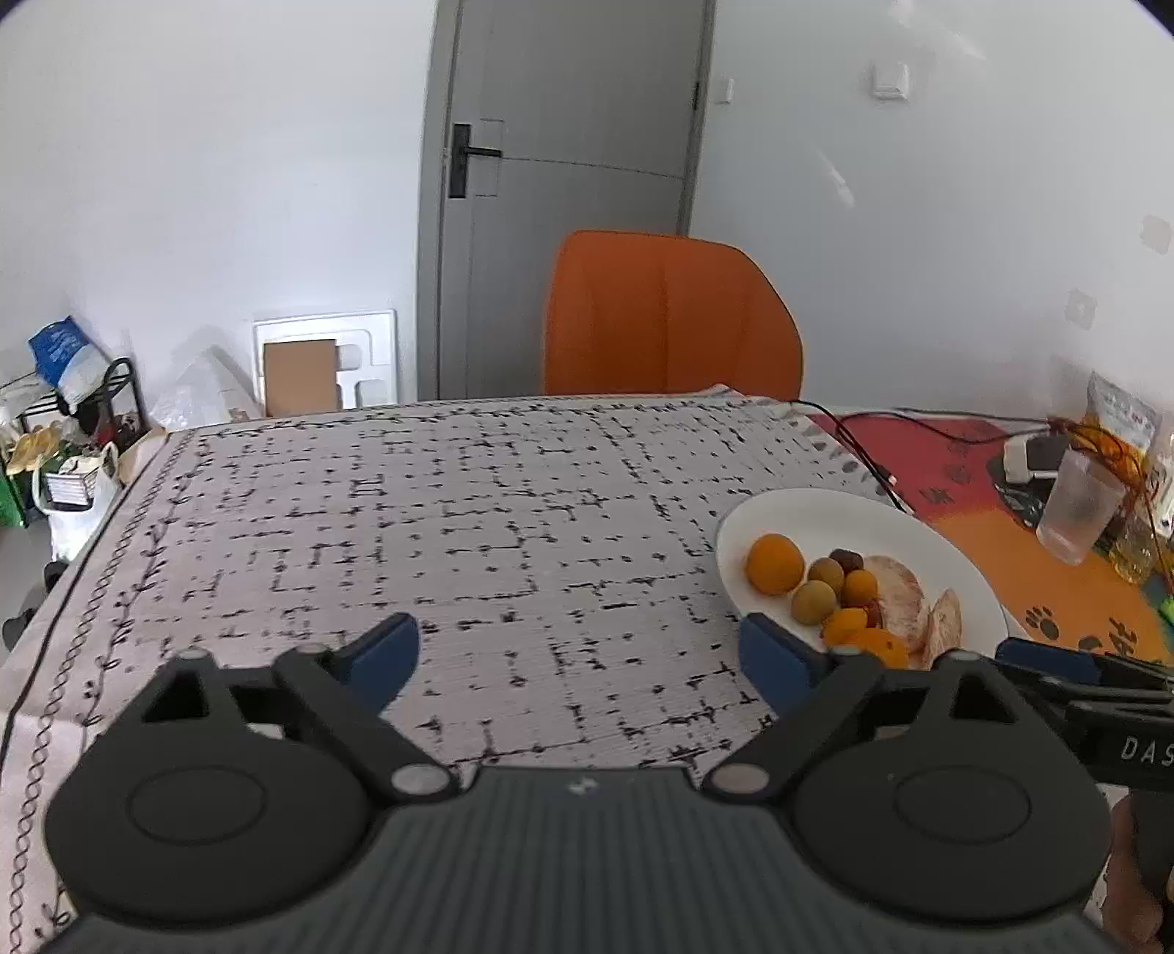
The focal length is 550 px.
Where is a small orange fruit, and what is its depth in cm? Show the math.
Position in the image: (776, 564)
Endpoints: (753, 586), (795, 544)
Size in the image = sqrt((795 - 753)^2 + (586 - 544)^2) = 59 px
Real size: about 3.6 cm
Depth = focal length * real size / size in the image = 550 * 3.6 / 59 = 33.6 cm
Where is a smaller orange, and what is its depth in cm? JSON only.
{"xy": [858, 591], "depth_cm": 30.8}
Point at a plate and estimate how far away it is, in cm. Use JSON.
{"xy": [821, 521], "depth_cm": 36.8}
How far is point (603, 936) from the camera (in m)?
0.036
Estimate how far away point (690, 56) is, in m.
1.348
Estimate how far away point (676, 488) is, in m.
0.428
